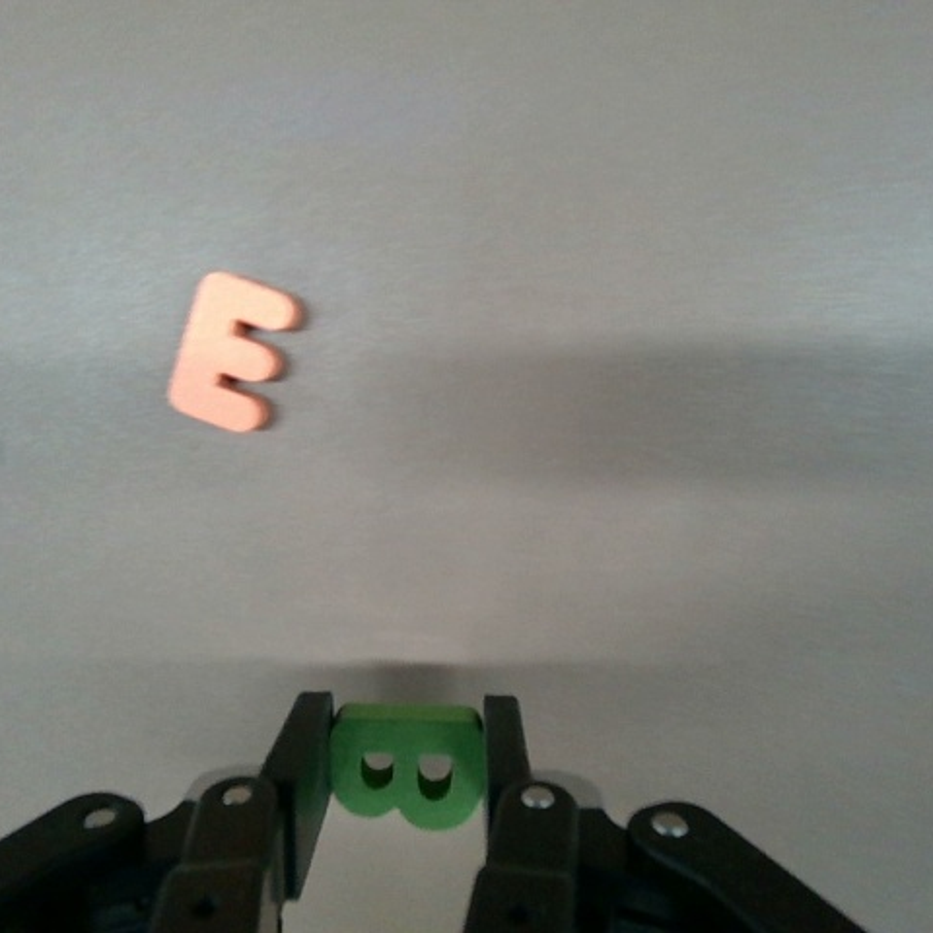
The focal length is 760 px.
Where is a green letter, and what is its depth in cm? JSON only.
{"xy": [403, 760], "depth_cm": 15.1}
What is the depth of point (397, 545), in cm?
17.3
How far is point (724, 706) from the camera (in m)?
0.175
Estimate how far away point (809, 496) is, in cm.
16.6
